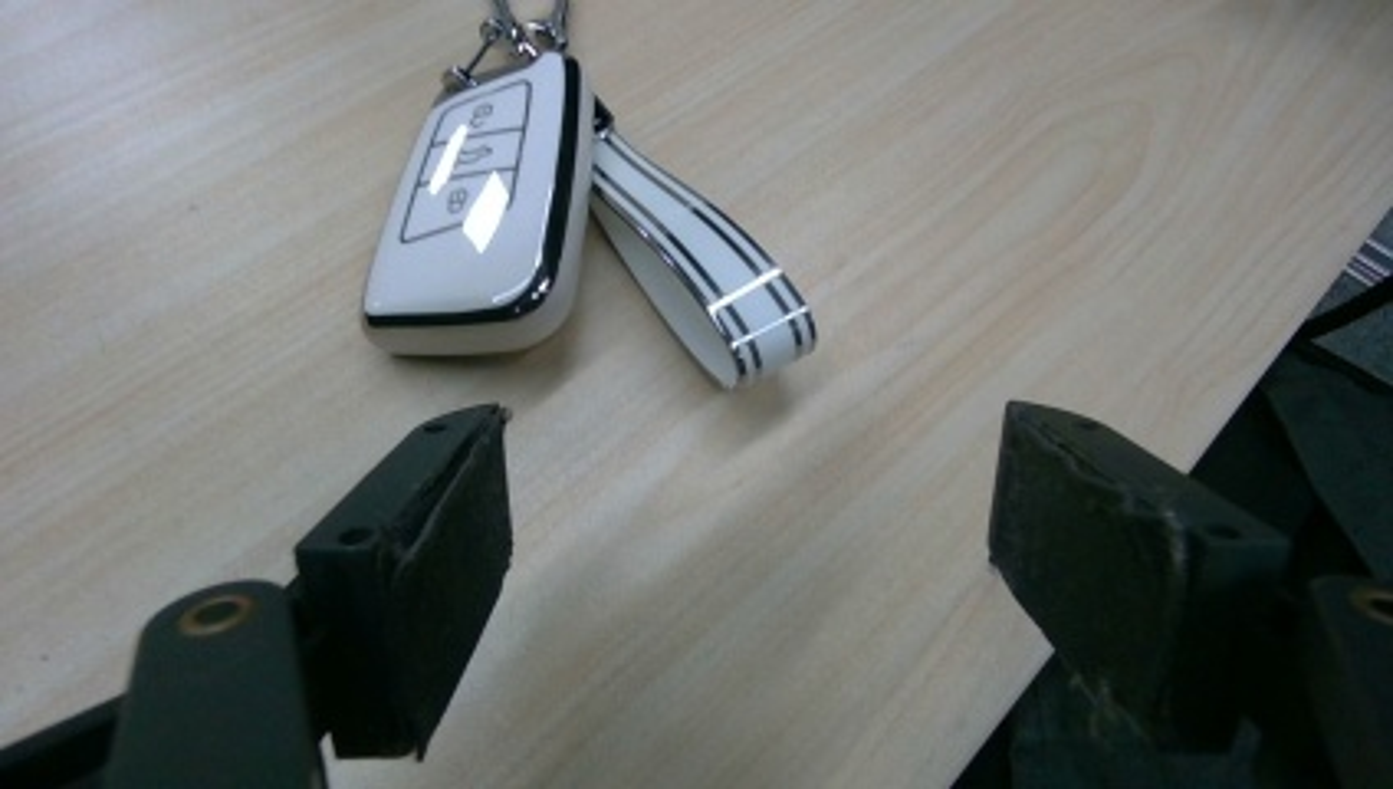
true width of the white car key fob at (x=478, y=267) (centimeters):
3.8
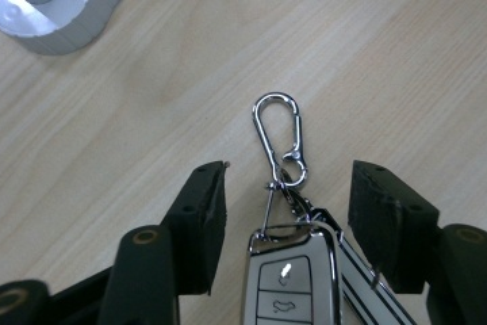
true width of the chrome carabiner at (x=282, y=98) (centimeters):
1.7
